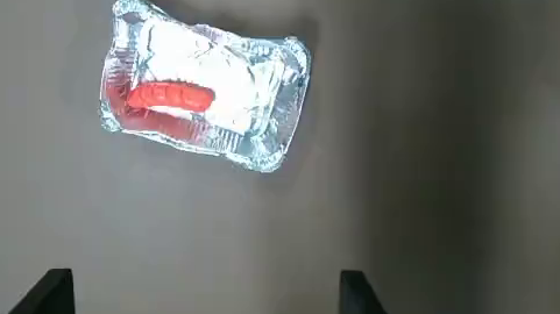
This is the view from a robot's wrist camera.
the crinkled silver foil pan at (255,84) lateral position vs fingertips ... 27 mm to the right
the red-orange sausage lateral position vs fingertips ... 85 mm to the left
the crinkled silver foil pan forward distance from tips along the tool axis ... 378 mm
